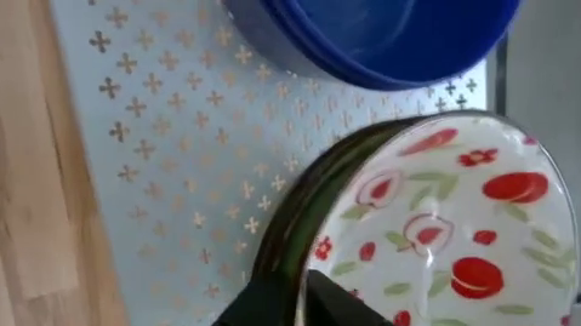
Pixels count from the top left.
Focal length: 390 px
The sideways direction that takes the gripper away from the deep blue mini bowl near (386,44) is left.
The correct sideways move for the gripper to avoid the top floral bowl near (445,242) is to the left.
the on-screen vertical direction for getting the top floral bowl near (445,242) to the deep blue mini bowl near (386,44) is up
